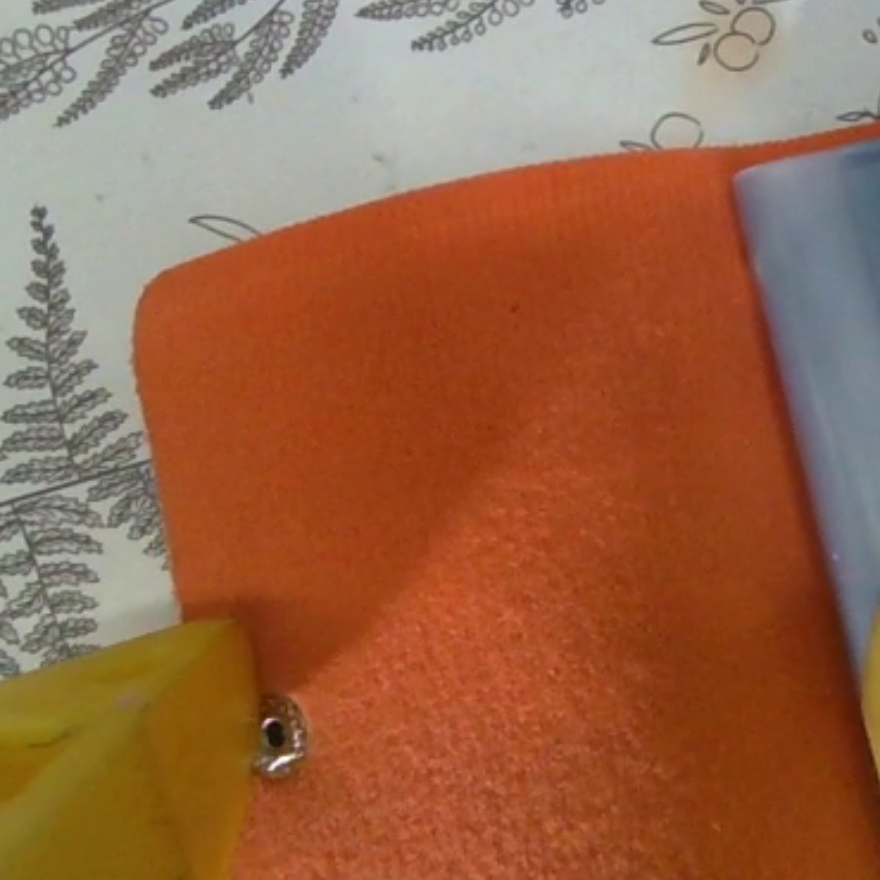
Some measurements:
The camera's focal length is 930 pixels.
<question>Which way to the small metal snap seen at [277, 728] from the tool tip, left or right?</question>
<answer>left</answer>
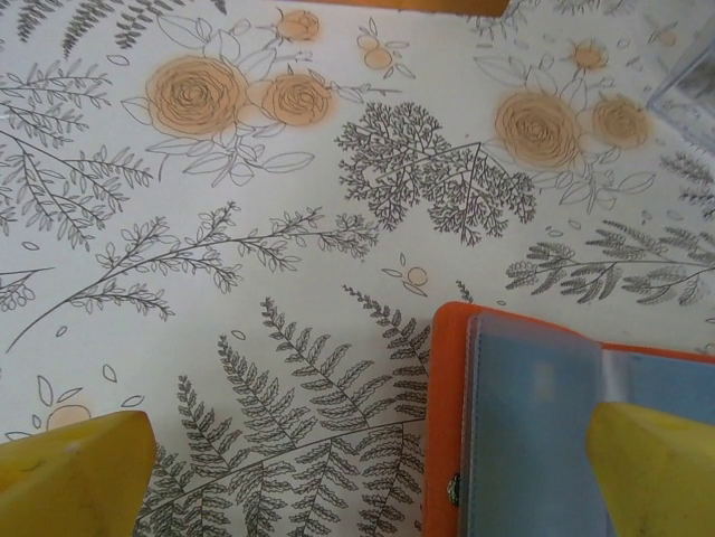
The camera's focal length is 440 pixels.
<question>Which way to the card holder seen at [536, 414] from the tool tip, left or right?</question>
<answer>right</answer>
